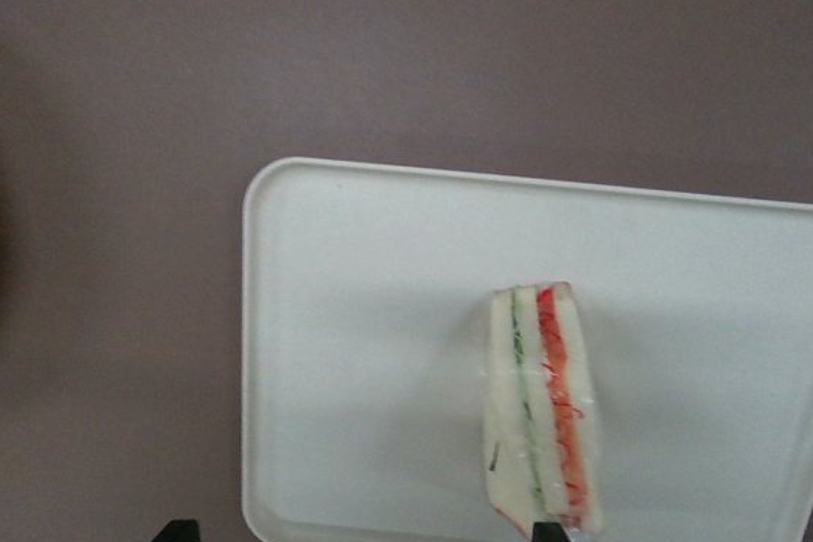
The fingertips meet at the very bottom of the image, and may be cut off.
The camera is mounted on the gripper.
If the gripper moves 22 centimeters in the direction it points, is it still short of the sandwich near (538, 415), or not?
No.

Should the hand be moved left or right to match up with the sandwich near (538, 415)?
Going by the photo, right.

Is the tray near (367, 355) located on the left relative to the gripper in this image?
Yes.

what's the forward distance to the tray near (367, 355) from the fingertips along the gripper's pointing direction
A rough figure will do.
Roughly 21 centimeters.

